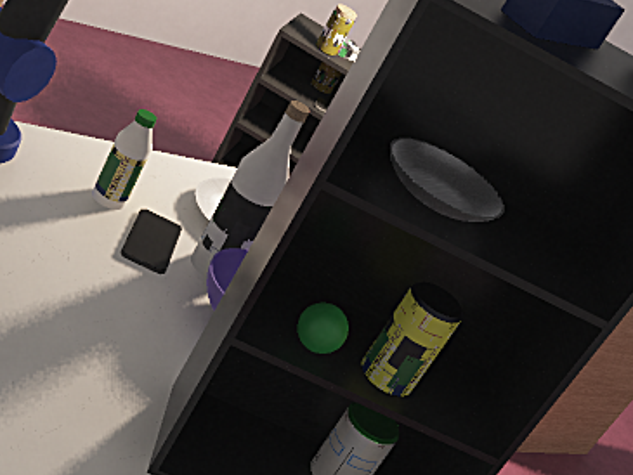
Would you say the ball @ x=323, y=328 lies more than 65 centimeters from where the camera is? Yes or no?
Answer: Yes.
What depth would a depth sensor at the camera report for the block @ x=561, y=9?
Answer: 102 centimeters.
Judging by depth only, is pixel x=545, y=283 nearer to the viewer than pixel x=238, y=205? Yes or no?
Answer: Yes.
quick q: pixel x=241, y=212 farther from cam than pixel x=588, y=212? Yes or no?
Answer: Yes.
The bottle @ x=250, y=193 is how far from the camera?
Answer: 160 centimeters.
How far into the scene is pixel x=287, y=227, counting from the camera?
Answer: 111 centimeters.
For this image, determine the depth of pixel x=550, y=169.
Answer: 124 centimeters.
